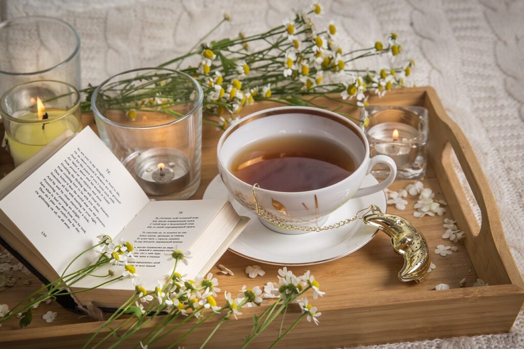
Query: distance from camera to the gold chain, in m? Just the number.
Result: 0.629
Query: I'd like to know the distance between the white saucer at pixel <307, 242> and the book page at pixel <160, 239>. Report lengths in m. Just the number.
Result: 0.105
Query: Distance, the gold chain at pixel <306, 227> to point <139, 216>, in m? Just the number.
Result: 0.122
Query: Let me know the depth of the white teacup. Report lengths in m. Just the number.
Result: 0.599
